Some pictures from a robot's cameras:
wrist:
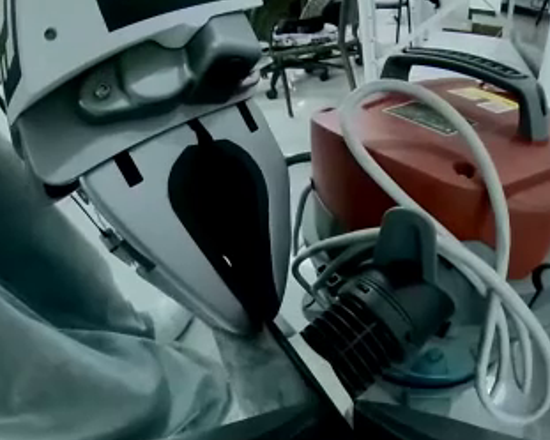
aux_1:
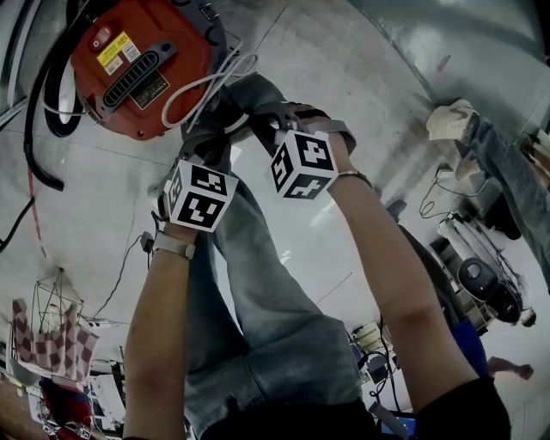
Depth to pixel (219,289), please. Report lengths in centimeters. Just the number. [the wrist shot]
12.9
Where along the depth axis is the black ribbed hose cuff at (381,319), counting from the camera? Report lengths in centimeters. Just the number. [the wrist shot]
11.9
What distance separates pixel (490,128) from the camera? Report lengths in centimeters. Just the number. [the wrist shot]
14.9
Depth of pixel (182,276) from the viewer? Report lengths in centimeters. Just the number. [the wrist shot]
12.0
